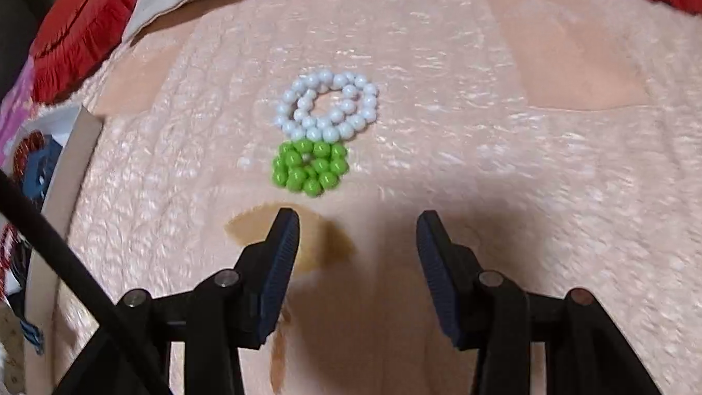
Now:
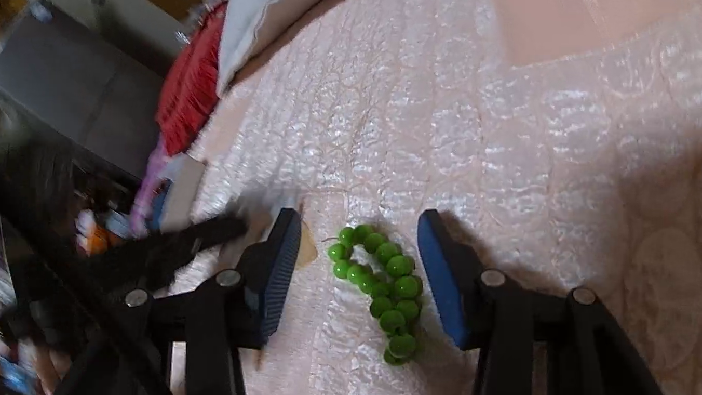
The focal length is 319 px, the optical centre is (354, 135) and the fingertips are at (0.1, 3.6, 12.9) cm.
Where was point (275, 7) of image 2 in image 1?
out of view
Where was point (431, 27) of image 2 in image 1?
[444, 46]
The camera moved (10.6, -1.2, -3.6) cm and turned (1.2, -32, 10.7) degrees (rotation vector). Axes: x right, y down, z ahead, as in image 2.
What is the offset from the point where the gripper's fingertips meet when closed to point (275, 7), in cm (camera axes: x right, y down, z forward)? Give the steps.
In image 1: out of view, so can't triangulate
Estimated depth ≈ 30.9 cm
Right of the camera ≈ -8.3 cm
Down from the camera ≈ -13.5 cm
Offset = (right, down, depth) - fingertips = (-8.3, -13.5, 30.9) - (0.1, 3.6, 12.9) = (-8.4, -17.1, 18.0) cm
Between the fingers? no
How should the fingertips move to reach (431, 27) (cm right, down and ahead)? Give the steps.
In image 1: (444, 46)
Lens distortion: small
With the camera's turn undone = (444, 46) rotated by (-1.2, 32, -10.7) degrees = (671, -23)
Shift in x = 671 - 431 = 240 px
Pixels from centre = 671 - 354 = 317 px
Depth = (focal length * move right - pixels from centre * move ahead) / shift = (319 * 10.6 - 317 * (-3.6)) / 240 = (3381.4 - (-1141.2)) / 240 = 4522.6 / 240 = 18.8 cm
Right of the camera ≈ 4.8 cm
Down from the camera ≈ -6.7 cm
Offset = (right, down, depth) - fingertips = (4.8, -6.7, 18.8) - (0.1, 3.6, 12.9) = (4.7, -10.3, 5.9) cm
Between the fingers? no
